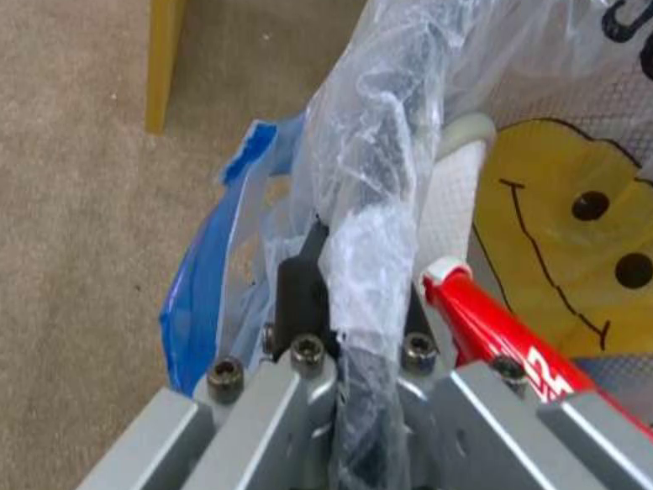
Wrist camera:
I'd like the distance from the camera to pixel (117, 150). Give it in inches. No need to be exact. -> About 22 in
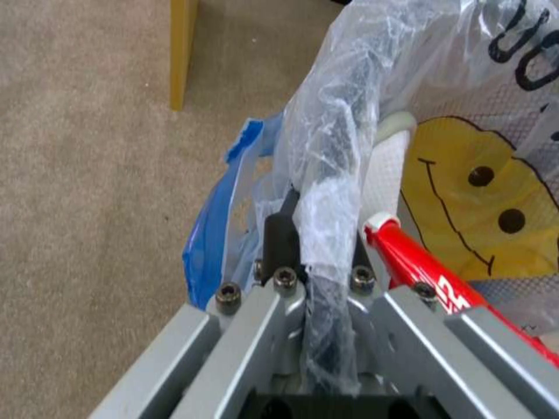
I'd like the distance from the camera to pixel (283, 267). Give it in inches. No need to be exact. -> About 4 in
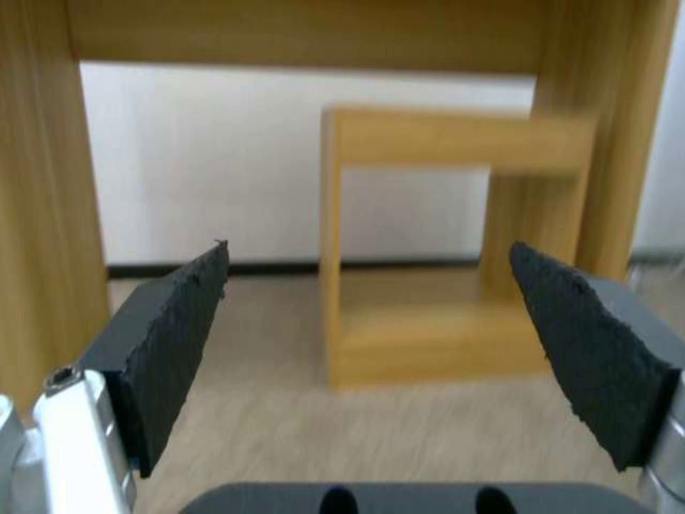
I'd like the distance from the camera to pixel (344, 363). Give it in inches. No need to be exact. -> About 29 in
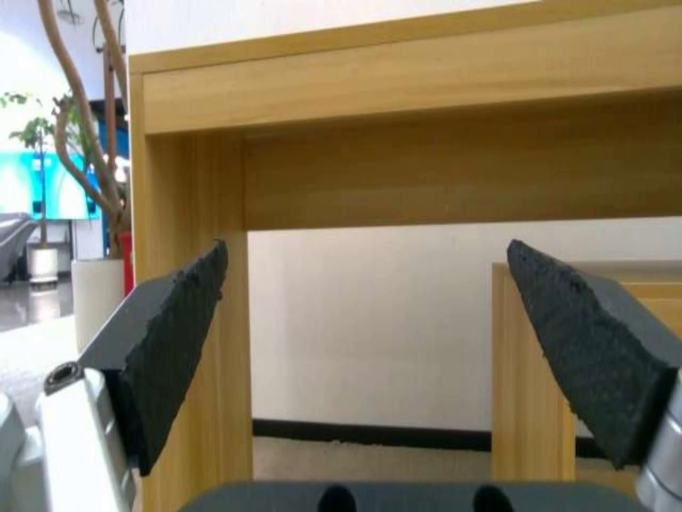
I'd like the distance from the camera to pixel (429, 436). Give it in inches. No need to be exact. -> About 43 in
